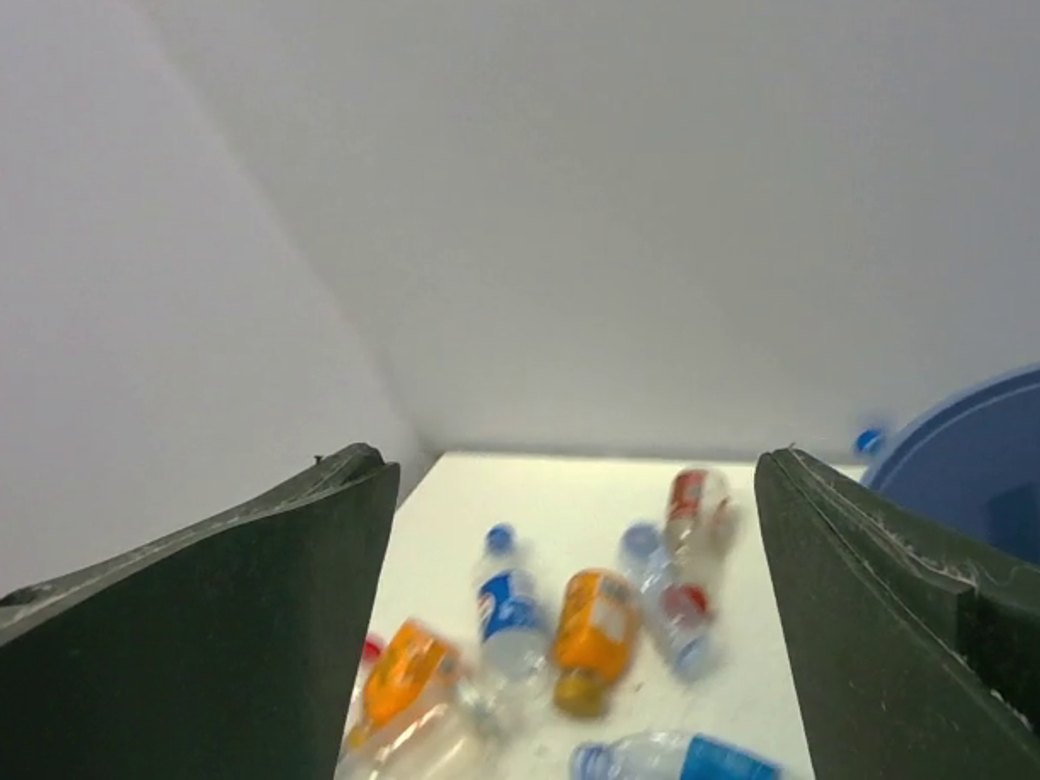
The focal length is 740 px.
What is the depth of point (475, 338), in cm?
89.0
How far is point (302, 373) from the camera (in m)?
0.92
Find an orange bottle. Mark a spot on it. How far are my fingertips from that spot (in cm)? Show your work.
Where the fingertips would meet: at (573, 461), depth ≈ 14.9 cm
Orange bottle: at (596, 634), depth ≈ 62.4 cm
Ahead = object depth − fingertip depth = 62.4 − 14.9 = 47.5 cm
Right of the fingertips ≈ 1.0 cm
Down from the fingertips ≈ 20.5 cm
Total distance = √(ahead² + right² + down²) = √(47.5² + 1.0² + 20.5²) = 51.7 cm
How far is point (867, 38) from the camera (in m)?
0.51
